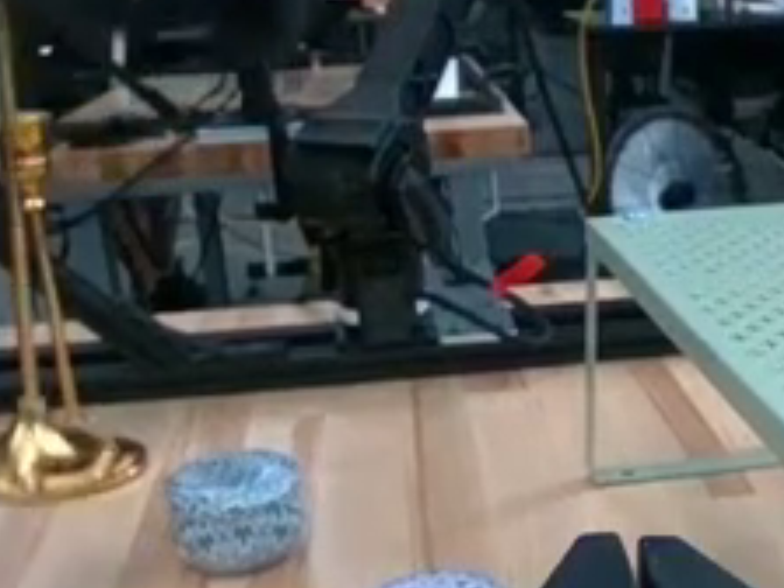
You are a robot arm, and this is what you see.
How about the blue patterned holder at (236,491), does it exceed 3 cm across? Yes
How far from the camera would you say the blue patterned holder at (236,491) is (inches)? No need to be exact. 20 in
